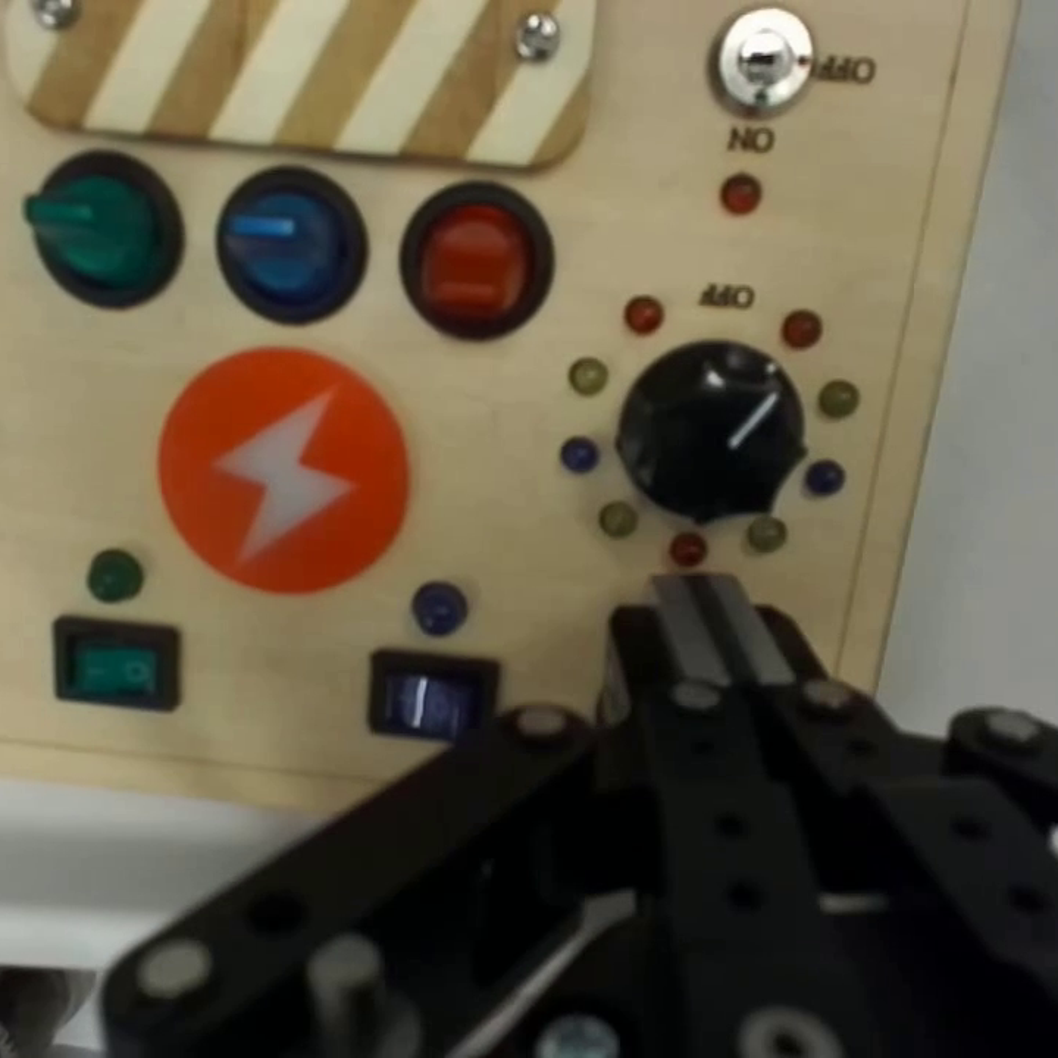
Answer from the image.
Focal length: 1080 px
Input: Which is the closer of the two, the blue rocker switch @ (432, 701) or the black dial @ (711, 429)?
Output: the black dial
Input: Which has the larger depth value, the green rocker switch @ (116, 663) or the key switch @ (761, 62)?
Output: the green rocker switch
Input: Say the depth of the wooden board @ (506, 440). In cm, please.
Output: 16.4 cm
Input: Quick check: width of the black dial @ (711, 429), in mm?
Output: 25 mm
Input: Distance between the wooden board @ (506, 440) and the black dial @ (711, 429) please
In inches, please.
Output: 1.2 in
